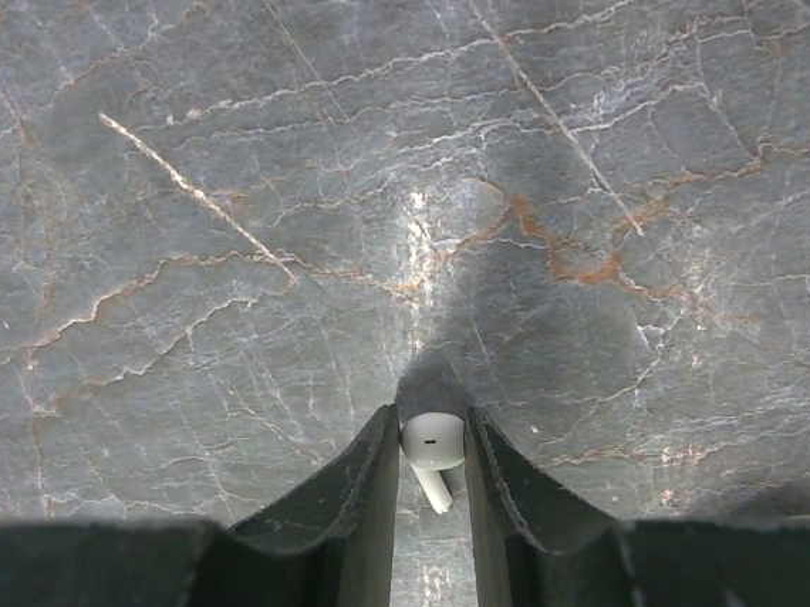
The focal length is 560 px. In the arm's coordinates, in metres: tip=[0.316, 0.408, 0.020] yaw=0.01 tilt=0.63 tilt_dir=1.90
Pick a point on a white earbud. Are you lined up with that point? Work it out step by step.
White earbud: at (434, 434)
Where the gripper would land if lowered vertically: (432, 419)
Offset right in the image ≈ 0.001 m
Offset up in the image ≈ -0.003 m
Image right, in the arm's axes = (cos(yaw), sin(yaw)) = (cos(0.01), sin(0.01)) = (1.000, 0.010)
Image up, in the arm's axes = (-sin(yaw), cos(yaw)) = (-0.010, 1.000)
Move = offset right * image right + offset up * image up = 0.001 * (1.000, 0.010) + (-0.003) * (-0.010, 1.000) = (0.001, -0.003) m
New position = tip + move = (0.316, 0.408) + (0.001, -0.003) = (0.317, 0.405) m
Distance to move = sqrt(0.001^2 + (-0.003)^2) = 0.003 m
Lined up (within 0.02 m)? 0.003 < 0.02, so yes
